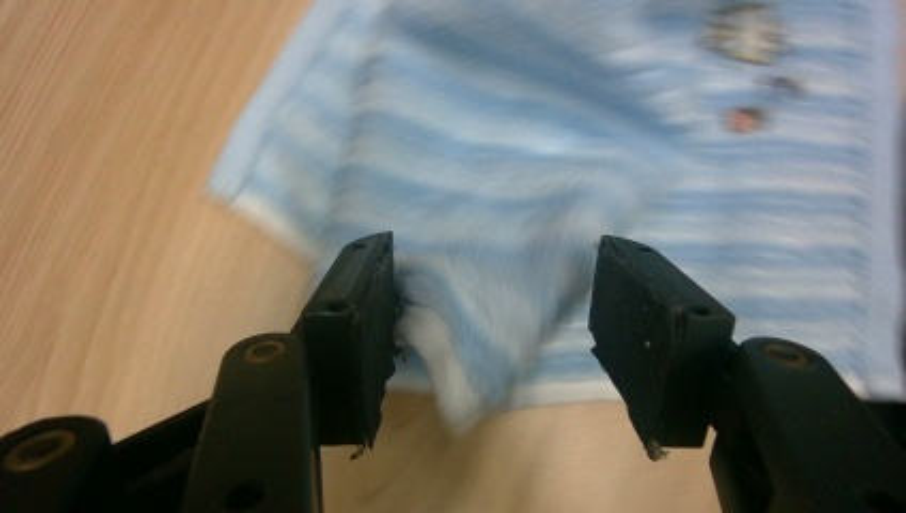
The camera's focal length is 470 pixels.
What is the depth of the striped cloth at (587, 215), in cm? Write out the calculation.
Actual size ~ 23.7 cm
Endpoints: (246, 215), (896, 215)
Apparent size = 896 - 246 = 650 px
Distance from the camera = focal length * actual size / apparent size = 470 * 23.7 / 650 = 17.1 cm
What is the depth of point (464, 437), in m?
0.17
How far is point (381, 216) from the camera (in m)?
0.17
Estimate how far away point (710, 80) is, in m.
0.17
